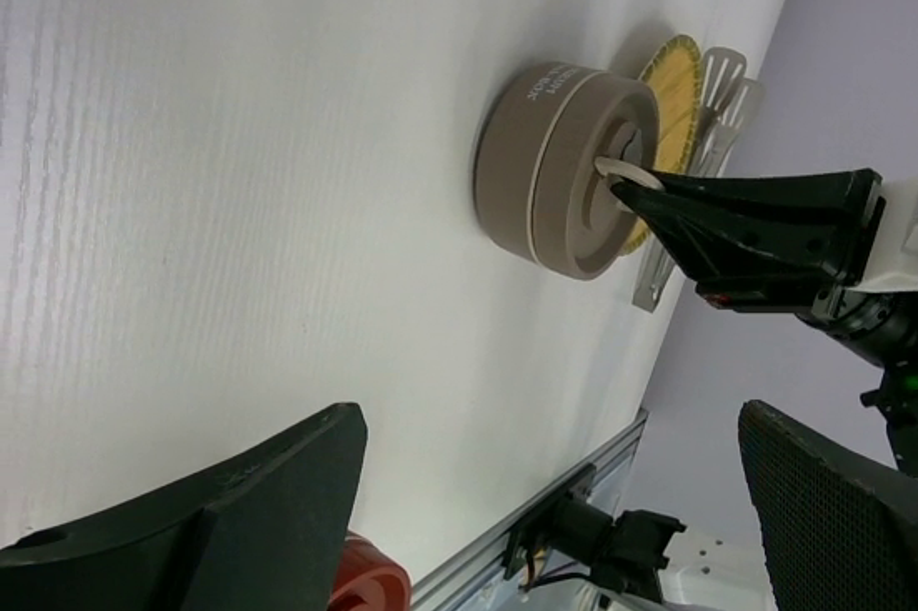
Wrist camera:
Measured only along the gripper's pointing direction, how far away from the fingertips is the round yellow woven plate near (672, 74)?
a: 19.6 centimetres
b: 41.3 centimetres
b
Which way, and how far, should the hand shift sideways to be centered on the round yellow woven plate?
a: right 9.9 centimetres
b: left 9.9 centimetres
a
